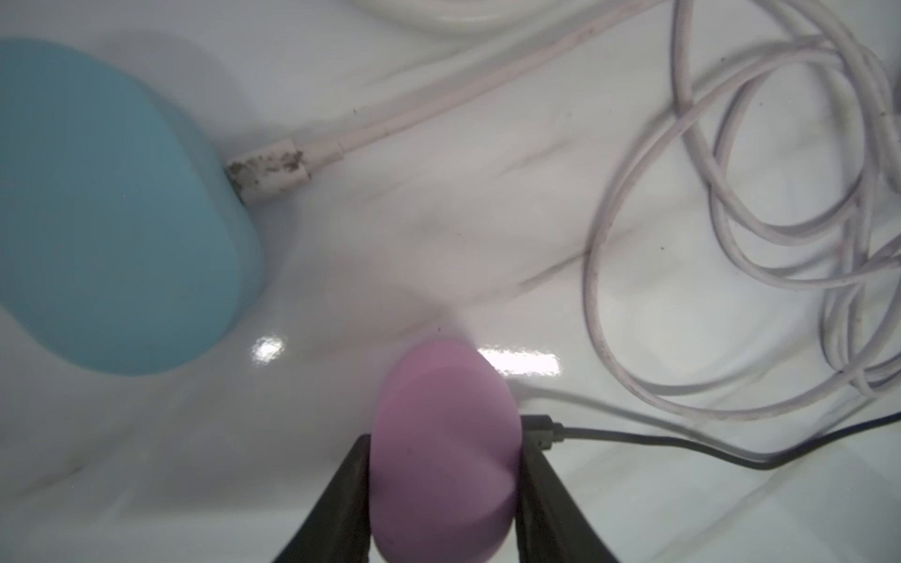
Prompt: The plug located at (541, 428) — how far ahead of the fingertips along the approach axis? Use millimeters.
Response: 11 millimeters.

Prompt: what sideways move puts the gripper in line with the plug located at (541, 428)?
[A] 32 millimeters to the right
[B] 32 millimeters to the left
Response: A

